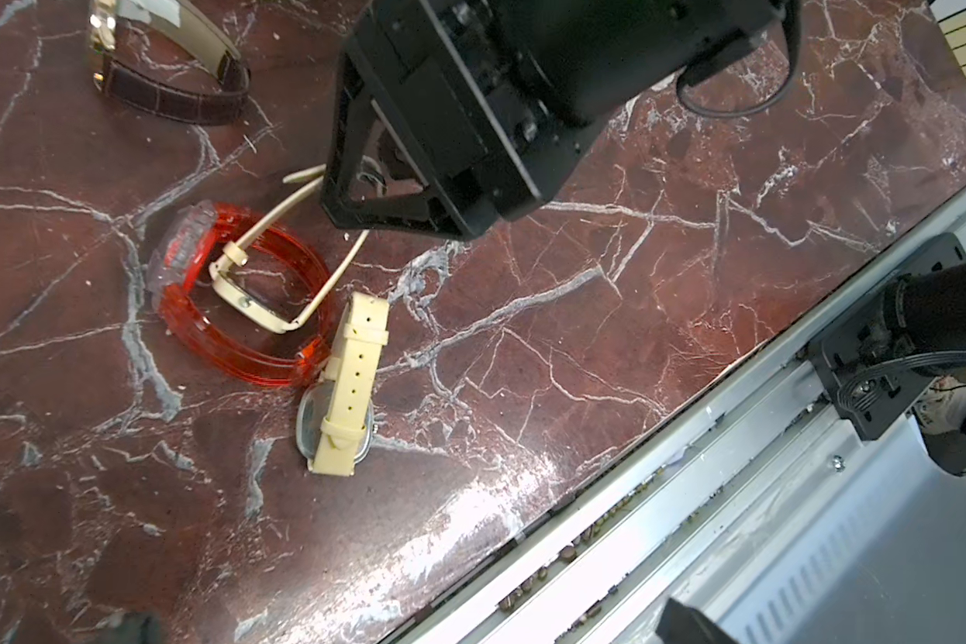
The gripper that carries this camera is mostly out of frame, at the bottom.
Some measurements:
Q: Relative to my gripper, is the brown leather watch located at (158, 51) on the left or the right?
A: Going by the photo, left.
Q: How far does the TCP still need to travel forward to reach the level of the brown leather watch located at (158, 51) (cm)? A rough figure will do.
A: Roughly 21 centimetres ahead of the tips.
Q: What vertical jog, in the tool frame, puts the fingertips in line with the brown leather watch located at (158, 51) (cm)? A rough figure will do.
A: Target offset 9 centimetres up.
